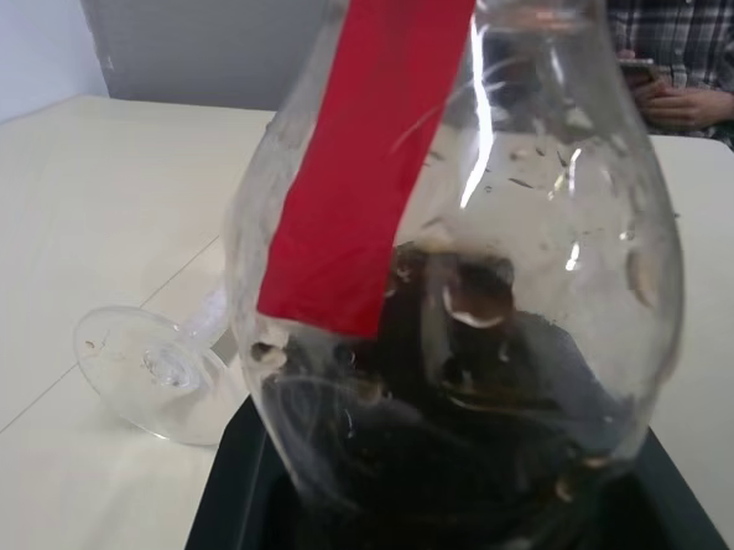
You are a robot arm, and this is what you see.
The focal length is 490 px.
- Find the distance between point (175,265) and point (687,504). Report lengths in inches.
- 13.5 in
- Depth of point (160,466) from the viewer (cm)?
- 21.6 cm
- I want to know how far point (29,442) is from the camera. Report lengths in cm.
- 22.7 cm
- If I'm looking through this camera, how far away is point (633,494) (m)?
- 0.063 m
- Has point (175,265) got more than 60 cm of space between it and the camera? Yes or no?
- no
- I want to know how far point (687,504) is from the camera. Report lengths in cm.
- 6.0 cm
